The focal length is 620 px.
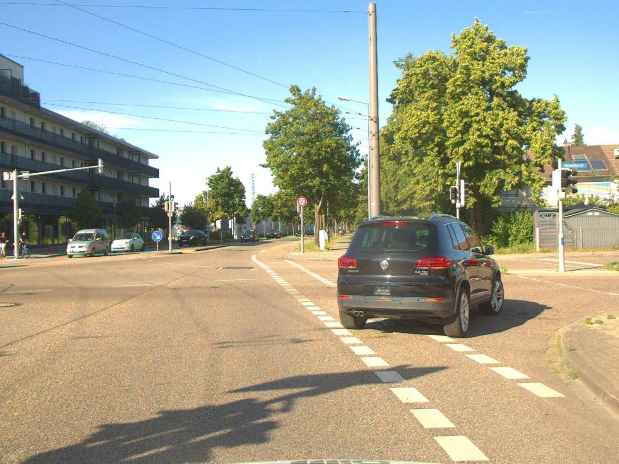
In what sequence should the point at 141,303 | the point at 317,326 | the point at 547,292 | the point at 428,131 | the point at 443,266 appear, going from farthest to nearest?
1. the point at 428,131
2. the point at 547,292
3. the point at 141,303
4. the point at 317,326
5. the point at 443,266

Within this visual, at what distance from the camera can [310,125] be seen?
47.4m

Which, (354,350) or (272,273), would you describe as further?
(272,273)

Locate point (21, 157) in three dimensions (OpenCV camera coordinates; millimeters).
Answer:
(-26499, -6496, 57430)

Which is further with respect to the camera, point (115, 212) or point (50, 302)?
point (115, 212)

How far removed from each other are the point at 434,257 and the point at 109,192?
76.6 meters

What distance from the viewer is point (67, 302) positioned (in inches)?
493

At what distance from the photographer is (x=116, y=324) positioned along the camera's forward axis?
981 cm

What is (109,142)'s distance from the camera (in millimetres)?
79489

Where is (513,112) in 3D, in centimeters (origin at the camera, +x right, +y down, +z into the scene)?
(965, -542, 2961)

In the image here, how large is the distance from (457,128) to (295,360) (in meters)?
24.8

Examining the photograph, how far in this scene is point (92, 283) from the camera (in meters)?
16.6

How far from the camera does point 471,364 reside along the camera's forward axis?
703cm

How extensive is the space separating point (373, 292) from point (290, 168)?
134ft

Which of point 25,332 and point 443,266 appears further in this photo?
point 25,332

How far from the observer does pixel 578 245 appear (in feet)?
98.7

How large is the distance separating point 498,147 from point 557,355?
25994mm

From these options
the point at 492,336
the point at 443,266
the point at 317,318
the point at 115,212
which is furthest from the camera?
the point at 115,212

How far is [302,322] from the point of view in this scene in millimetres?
9847

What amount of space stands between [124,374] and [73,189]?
66.7 metres

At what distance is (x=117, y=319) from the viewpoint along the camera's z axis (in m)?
10.4

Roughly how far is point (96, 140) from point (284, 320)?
233ft

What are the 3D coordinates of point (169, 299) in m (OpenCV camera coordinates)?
(-2.94, 1.36, 13.14)
